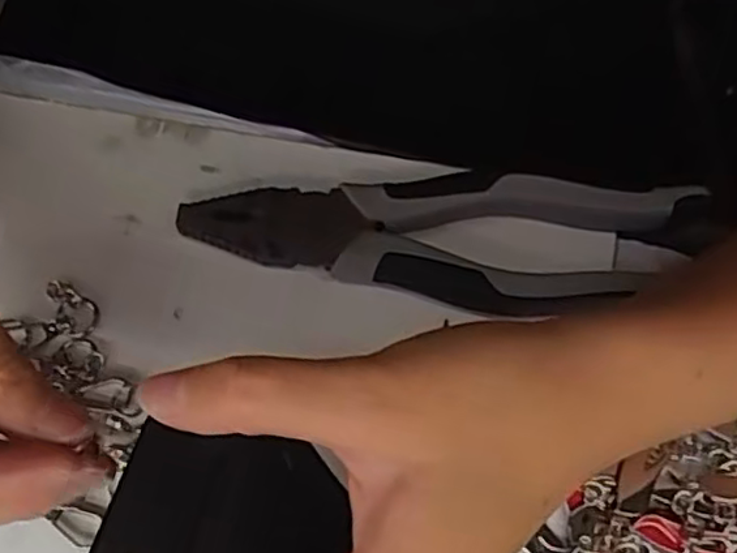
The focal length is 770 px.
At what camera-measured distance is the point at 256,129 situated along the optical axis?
1.054 ft

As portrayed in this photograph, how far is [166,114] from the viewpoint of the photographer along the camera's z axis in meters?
0.320

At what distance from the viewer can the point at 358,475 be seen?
0.183 meters

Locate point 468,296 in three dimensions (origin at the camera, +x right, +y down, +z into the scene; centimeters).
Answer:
(3.7, 0.8, 28.9)

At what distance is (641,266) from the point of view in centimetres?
30.2

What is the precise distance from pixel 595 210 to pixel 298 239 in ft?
0.375

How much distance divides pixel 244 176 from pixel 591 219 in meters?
0.138

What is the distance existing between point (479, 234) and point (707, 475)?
119mm

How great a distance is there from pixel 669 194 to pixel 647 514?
0.116 metres

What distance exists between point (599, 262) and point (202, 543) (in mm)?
200

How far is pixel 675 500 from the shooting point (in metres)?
0.273

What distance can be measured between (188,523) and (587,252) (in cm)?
20.0

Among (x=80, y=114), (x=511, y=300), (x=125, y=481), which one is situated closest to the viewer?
(x=125, y=481)

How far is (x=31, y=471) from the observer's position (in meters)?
0.181

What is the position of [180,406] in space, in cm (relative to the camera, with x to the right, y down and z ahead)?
(-4.5, 3.1, 18.0)

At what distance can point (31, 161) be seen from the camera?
309 millimetres

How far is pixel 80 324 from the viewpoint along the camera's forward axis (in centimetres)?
28.8

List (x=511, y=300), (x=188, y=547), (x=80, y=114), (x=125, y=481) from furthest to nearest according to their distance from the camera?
(x=80, y=114)
(x=511, y=300)
(x=125, y=481)
(x=188, y=547)

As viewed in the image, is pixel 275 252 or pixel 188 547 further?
pixel 275 252

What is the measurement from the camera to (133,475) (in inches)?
7.42

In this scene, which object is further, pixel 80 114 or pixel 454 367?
pixel 80 114

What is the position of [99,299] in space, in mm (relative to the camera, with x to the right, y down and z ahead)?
(-104, 9, 292)

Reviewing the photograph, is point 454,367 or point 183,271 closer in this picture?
point 454,367
